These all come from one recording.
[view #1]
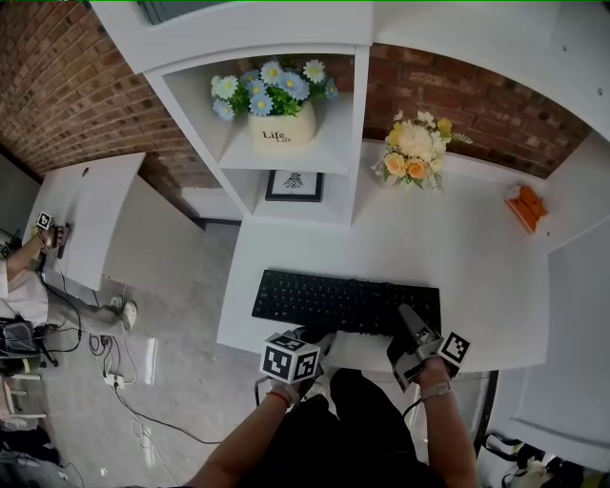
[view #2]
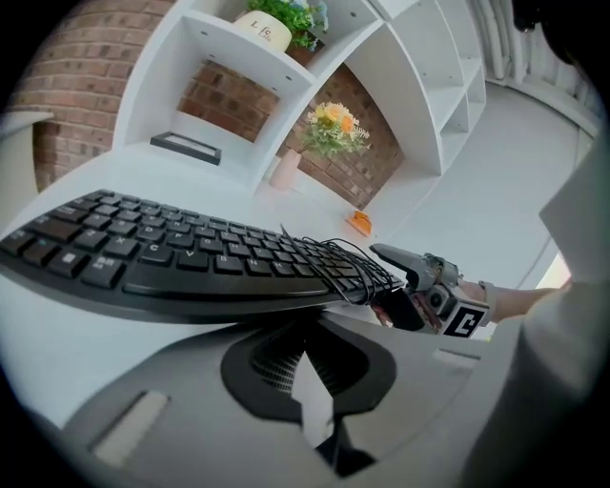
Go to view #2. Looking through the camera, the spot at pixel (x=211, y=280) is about 6.6 centimeters away.
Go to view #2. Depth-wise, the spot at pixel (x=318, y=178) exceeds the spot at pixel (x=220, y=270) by 60.3 centimeters.
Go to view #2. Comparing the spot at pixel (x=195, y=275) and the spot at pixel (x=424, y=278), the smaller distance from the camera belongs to the spot at pixel (x=195, y=275).
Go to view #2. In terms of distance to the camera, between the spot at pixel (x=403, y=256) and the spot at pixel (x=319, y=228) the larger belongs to the spot at pixel (x=319, y=228).
